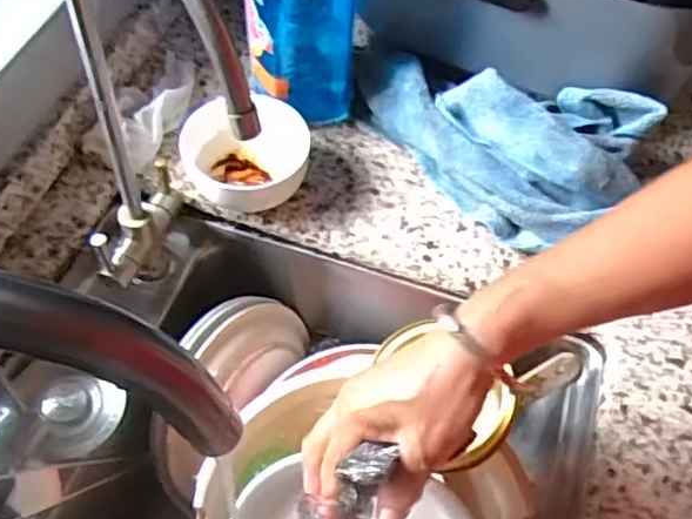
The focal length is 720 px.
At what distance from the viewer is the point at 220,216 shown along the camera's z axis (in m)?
0.617

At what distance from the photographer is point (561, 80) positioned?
641mm

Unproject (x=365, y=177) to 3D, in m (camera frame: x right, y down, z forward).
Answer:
(0.018, -0.072, 0.636)

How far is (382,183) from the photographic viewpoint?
0.632 m

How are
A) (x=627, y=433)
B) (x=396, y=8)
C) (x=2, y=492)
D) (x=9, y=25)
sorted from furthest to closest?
(x=396, y=8)
(x=9, y=25)
(x=627, y=433)
(x=2, y=492)

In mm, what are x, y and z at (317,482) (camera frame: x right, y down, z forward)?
(-16, 127, 411)

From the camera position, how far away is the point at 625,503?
19.19 inches

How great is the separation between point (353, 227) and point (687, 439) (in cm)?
29.8

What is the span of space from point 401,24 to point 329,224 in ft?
0.661

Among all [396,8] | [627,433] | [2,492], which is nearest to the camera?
[2,492]

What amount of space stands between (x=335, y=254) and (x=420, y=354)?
231mm

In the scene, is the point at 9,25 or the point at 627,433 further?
the point at 9,25

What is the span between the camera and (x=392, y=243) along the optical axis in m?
0.595

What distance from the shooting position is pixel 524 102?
0.560 meters

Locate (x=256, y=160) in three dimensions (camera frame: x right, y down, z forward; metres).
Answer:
(-0.077, -0.085, 0.616)

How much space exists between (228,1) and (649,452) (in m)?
0.590

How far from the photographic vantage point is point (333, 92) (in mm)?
649

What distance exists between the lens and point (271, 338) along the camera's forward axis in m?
0.628

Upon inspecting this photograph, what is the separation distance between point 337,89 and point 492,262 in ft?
0.690

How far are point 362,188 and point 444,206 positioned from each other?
7.3cm

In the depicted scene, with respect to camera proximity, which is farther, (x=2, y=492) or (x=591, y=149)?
(x=591, y=149)

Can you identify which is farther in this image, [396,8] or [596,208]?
[396,8]

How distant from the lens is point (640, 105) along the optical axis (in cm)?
58.8
